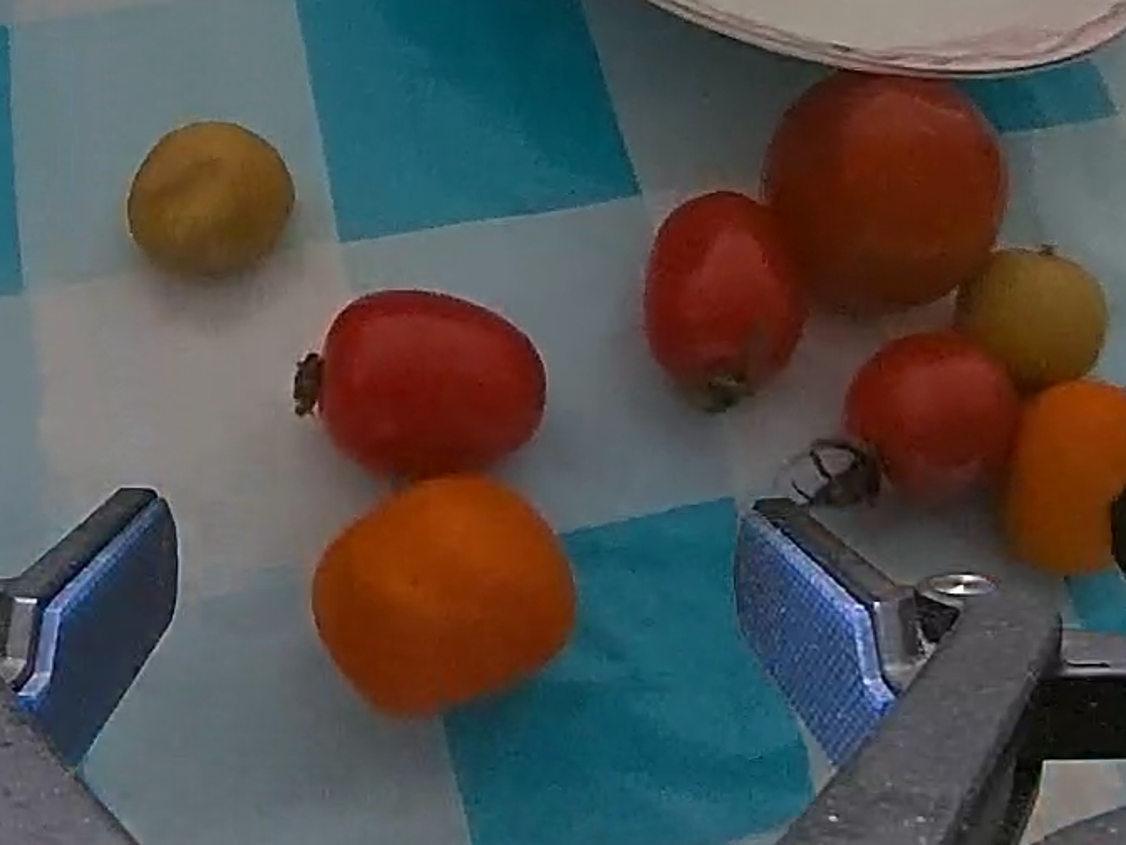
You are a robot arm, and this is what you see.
Q: Which vertical edge of the frame is the closest one to the big red tomato near (883, 191), left or right? Format: JSON
A: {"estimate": "right"}
Q: Would pulling the lone green-yellow fruit near (210, 195) toward the big red tomato near (883, 191) mean dragging it to the right in the image? Format: JSON
A: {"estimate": "yes"}
Q: Is a rightward sweep from the image centre the one that risks meeting the lone green-yellow fruit near (210, 195)? Format: JSON
A: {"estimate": "no"}
